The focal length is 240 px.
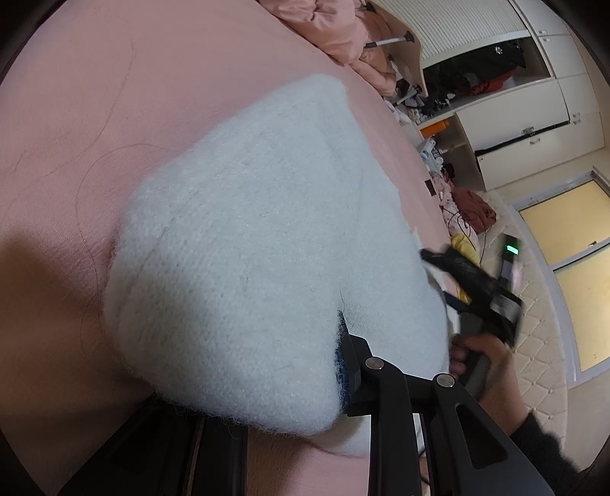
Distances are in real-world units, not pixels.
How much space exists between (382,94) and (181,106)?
124.6 cm

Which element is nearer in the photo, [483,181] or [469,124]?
[469,124]

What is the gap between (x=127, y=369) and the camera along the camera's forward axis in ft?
0.160

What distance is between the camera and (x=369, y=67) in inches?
28.15

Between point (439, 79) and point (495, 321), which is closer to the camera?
point (495, 321)

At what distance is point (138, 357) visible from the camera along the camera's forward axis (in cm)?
4.8

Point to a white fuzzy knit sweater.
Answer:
(259, 247)

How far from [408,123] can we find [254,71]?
1.407 metres

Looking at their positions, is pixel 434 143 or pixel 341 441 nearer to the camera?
pixel 341 441

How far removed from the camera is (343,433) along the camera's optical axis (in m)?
0.087

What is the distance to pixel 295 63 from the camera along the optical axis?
0.210 m

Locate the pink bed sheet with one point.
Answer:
[114,76]

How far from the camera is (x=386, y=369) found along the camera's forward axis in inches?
2.91

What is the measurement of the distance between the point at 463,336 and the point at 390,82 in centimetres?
119.8

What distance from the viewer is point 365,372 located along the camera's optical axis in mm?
73

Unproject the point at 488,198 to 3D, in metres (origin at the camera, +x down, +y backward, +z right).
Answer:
(-0.436, -1.267, 1.317)

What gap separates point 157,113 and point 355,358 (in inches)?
4.90

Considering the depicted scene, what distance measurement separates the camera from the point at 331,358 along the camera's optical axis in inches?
3.15

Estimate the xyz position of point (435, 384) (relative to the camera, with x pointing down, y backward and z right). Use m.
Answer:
(0.044, -0.065, 0.046)
